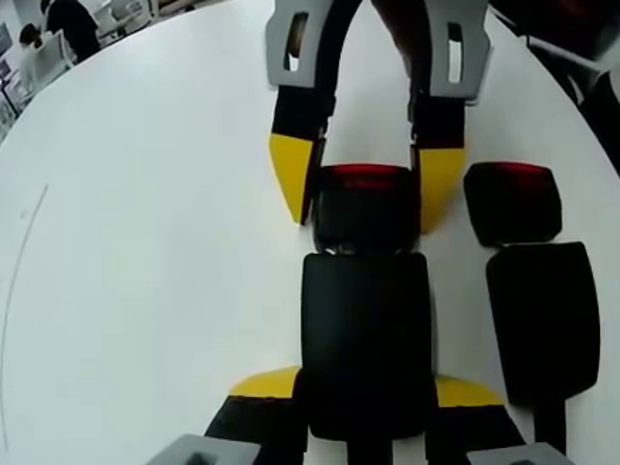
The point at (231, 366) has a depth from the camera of 12.8 cm.
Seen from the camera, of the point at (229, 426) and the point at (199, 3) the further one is the point at (199, 3).
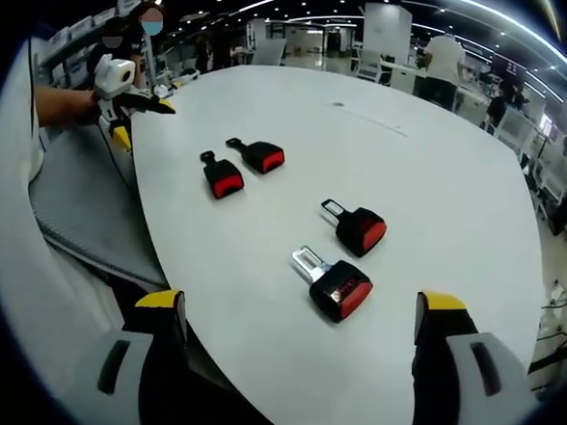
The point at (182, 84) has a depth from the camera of 103.1 cm.
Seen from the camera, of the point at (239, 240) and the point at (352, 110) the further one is the point at (352, 110).
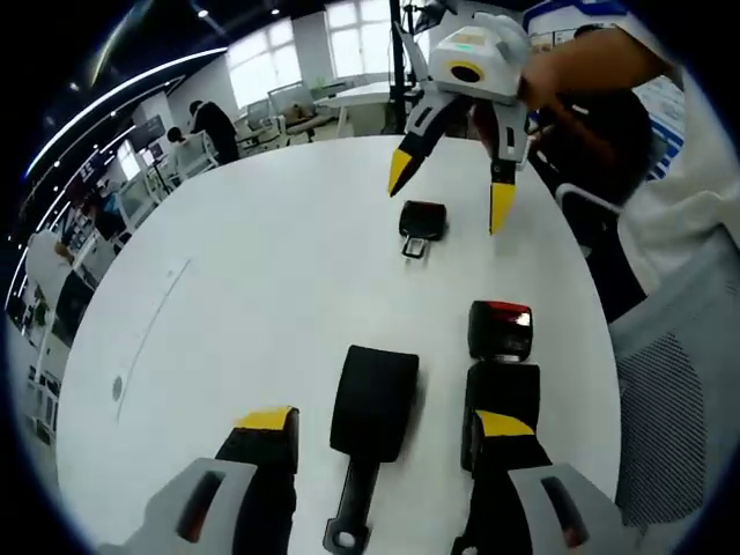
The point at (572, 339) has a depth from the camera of 16.5 cm.
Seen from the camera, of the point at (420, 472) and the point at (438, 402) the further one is the point at (438, 402).
